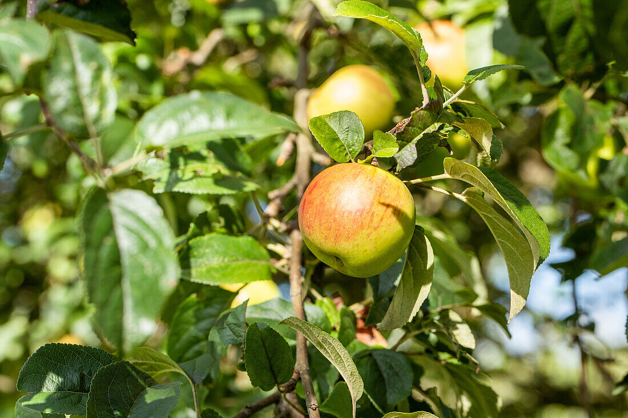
Prompt: Find the true width of the blurred apple in background at (355, 97).
a. 5 cm
b. 3 cm
c. 7 cm
Response: c

Prompt: Find the true width of the ripe apple at (357, 218).
a. 4 cm
b. 6 cm
Response: b

Prompt: How long is the leaf stem at (421, 79), measured along its longest visible side?
a. 3 cm
b. 1 cm
Response: a

Prompt: Give the depth of the blurred apple in background at (355, 97) relative to the camera.
a. 80 cm
b. 56 cm
Response: b

